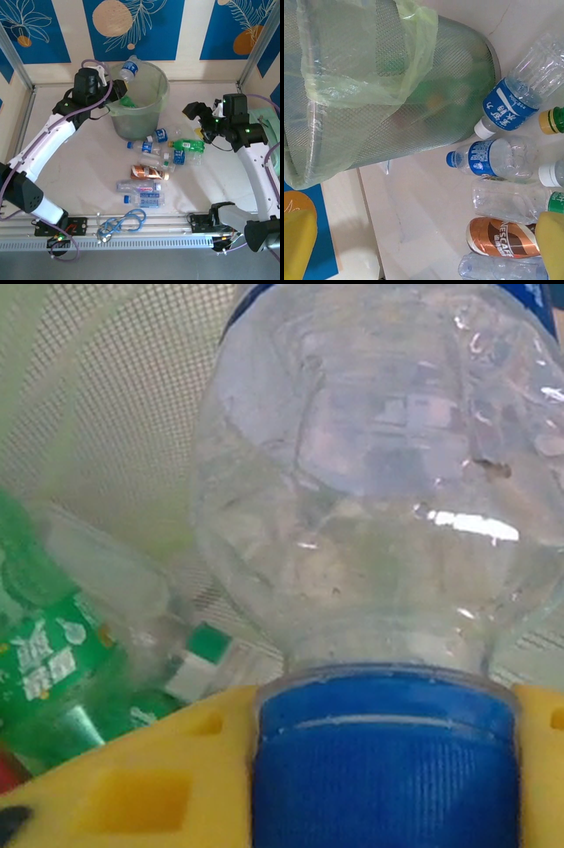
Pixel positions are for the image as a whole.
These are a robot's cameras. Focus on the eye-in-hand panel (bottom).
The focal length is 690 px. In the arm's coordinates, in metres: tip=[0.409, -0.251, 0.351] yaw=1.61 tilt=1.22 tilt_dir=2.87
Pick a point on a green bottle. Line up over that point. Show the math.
Green bottle: at (11, 641)
Where the gripper would land: (387, 730)
Gap right in the image ≈ -0.014 m
Gap up in the image ≈ 0.090 m
Image right, in the arm's axes = (cos(yaw), sin(yaw)) = (cos(1.61), sin(1.61)) = (-0.039, 0.999)
Image up, in the arm's axes = (-sin(yaw), cos(yaw)) = (-0.999, -0.039)
Move = gap right × image right + gap up × image up = -0.014 × (-0.039, 0.999) + 0.090 × (-0.999, -0.039) = (-0.089, -0.017) m
Target = tip + move = (0.409, -0.251) + (-0.089, -0.017) = (0.320, -0.268) m
Distance to move = √((-0.089)² + (-0.017)²) = 0.091 m
Already lined up (within 0.02 m)? 0.091 ≥ 0.02, so no
